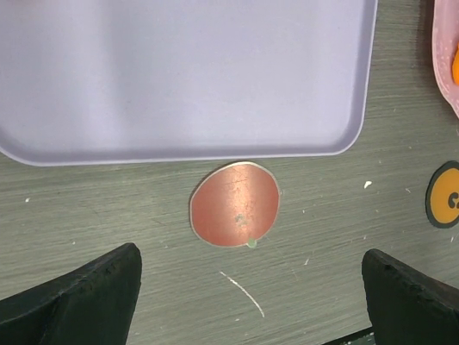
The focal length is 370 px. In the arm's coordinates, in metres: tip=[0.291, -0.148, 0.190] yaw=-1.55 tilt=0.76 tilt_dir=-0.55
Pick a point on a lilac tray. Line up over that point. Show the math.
Lilac tray: at (114, 81)
Spot straight below the gripper: (154, 182)
Error right in the image ≈ -0.023 m
Error up in the image ≈ 0.077 m
Image right, in the arm's axes = (cos(yaw), sin(yaw)) = (cos(-1.55), sin(-1.55)) = (0.021, -1.000)
Image up, in the arm's axes = (-sin(yaw), cos(yaw)) = (1.000, 0.021)
Move = error right · image right + error up · image up = -0.023 · (0.021, -1.000) + 0.077 · (1.000, 0.021) = (0.077, 0.025) m
Goal = tip + move = (0.291, -0.148) + (0.077, 0.025) = (0.368, -0.123) m
Length of the move = √(0.077² + 0.025²) = 0.081 m
Lined up before the move (within 0.02 m)? 0.081 ≥ 0.02, so no
